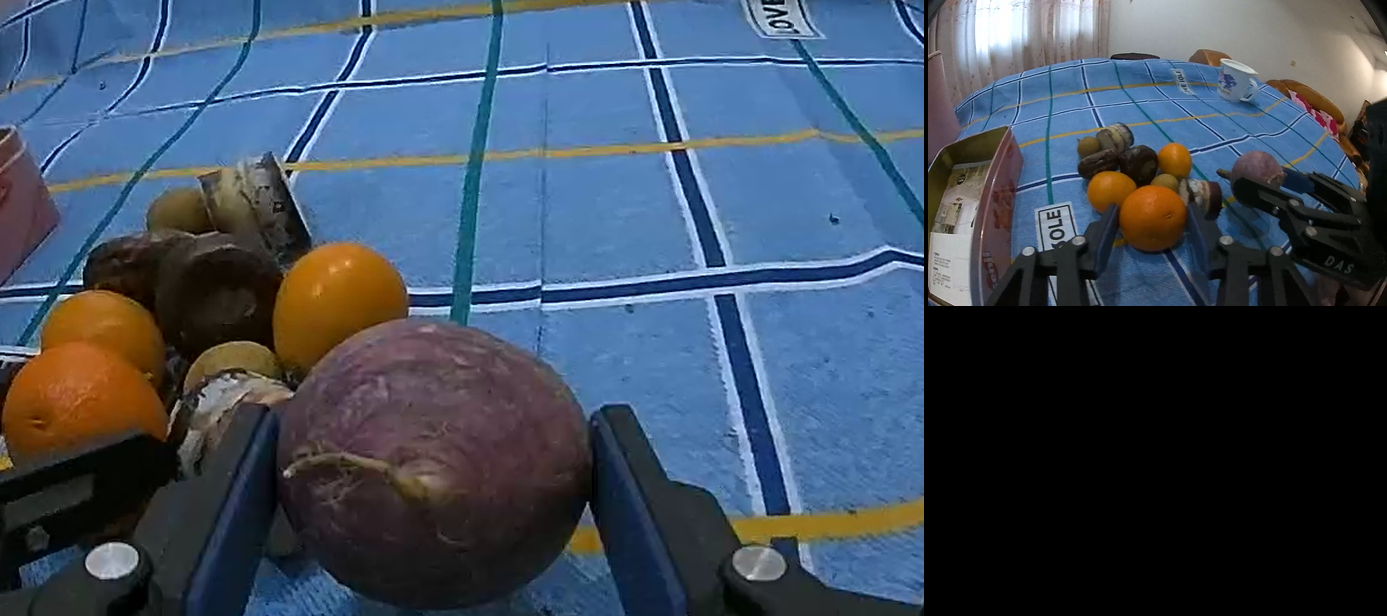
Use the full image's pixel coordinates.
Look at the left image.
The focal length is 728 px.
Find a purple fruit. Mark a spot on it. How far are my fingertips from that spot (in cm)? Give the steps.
Where the fingertips would meet: pixel (434, 433), depth ≈ 12.9 cm
Purple fruit: pixel (436, 463), depth ≈ 9.2 cm
Ahead = object depth − fingertip depth = 9.2 − 12.9 = -3.7 cm
Right of the fingertips ≈ 0.0 cm
Down from the fingertips ≈ -0.6 cm
Distance = √(ahead² + right² + down²) = √((-3.7)² + 0.0² + (-0.6)²) = 3.7 cm
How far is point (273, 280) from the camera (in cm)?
19.7
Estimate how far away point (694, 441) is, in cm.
15.1
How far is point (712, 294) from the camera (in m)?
0.19
